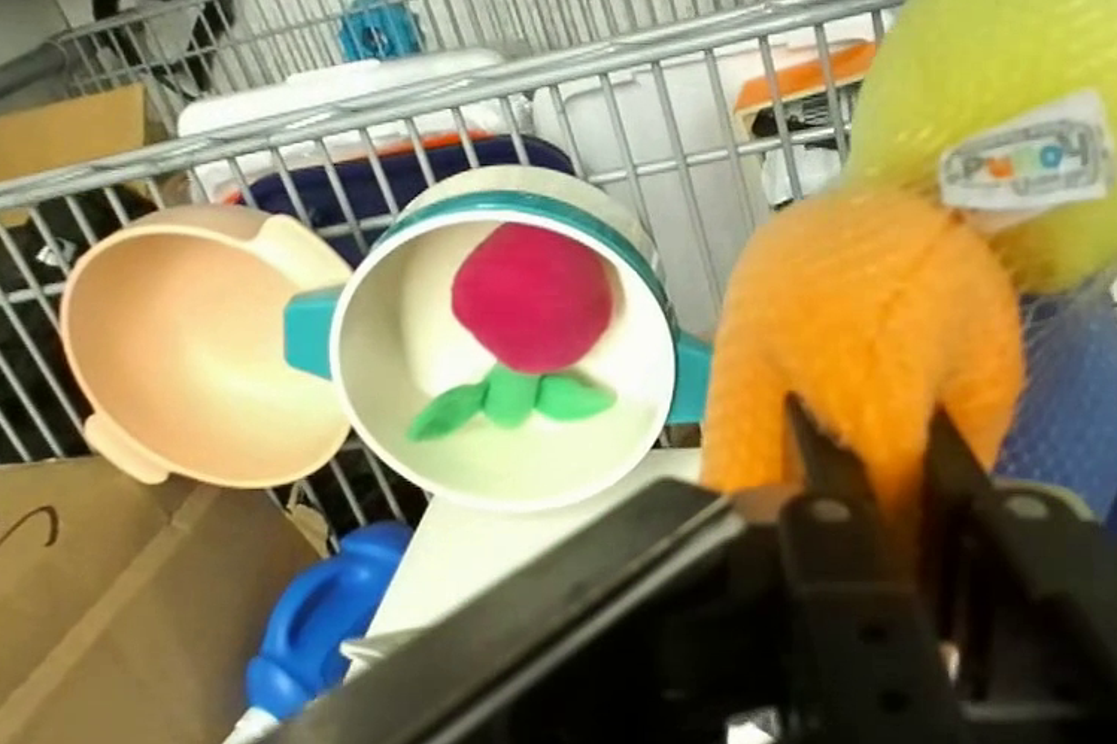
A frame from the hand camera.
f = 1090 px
the small label span across: 0.6in
the small label actual length: 1.0in
point-to-point distance the peach bowl seen at (191, 355)–the cream pot seen at (430, 461): 5.1in
